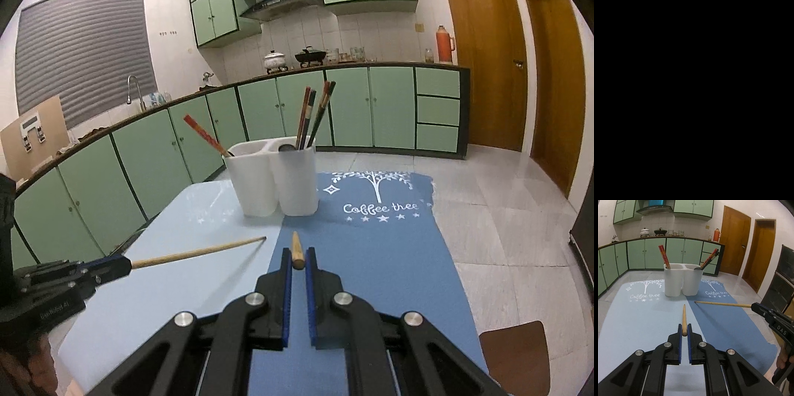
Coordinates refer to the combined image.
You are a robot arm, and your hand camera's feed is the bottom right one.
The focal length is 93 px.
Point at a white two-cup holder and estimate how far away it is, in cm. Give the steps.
Position in the image: (683, 280)
Edge pixels: (664, 278), (700, 282)
Apparent size = sqrt((700 - 664)^2 + (282 - 278)^2) = 36 px
Real size: about 14.3 cm
Distance from the camera = focal length * real size / apparent size = 93 * 14.3 / 36 = 36.9 cm
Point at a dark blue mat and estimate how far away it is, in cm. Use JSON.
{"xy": [726, 320], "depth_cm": 30.6}
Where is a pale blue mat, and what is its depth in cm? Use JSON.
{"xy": [636, 320], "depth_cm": 26.2}
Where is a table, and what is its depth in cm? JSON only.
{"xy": [621, 333], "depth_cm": 21.7}
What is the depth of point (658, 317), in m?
0.287
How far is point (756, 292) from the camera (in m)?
1.741
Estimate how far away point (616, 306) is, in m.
0.295
